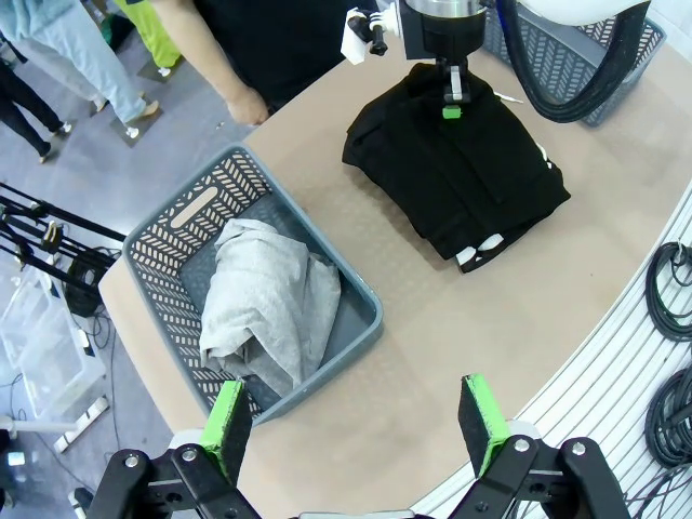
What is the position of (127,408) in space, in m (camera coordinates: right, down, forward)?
(-0.986, 0.666, 1.484)

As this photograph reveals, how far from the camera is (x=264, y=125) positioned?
25.22 inches

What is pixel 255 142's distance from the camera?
24.92 inches

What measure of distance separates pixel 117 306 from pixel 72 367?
145.6cm

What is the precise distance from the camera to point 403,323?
1.631ft

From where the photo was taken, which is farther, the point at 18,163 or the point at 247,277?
the point at 18,163

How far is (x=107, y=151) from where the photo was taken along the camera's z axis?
6.584ft

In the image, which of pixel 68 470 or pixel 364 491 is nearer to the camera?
pixel 364 491

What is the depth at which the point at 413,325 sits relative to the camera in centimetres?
49.4

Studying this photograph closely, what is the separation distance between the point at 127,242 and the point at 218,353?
21.4 centimetres

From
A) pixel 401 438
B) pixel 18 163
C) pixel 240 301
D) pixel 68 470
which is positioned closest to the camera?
pixel 240 301

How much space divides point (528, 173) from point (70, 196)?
2486mm

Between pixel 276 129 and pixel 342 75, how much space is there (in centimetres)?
15.4

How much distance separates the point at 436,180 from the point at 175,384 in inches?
18.57

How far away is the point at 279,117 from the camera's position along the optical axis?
63.8 centimetres

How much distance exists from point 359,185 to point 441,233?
16.5 centimetres

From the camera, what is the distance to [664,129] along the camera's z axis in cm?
48.9

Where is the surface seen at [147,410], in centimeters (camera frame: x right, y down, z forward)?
(-86.0, 65.1, 146.1)

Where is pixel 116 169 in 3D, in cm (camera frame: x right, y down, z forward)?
(-131.6, -52.4, 193.4)

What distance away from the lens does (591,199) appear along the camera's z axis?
1.600 ft

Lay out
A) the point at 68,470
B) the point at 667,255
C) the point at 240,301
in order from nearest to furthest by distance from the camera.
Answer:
the point at 240,301
the point at 667,255
the point at 68,470

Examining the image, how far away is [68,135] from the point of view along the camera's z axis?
219.1 cm

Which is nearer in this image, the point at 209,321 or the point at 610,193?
the point at 209,321
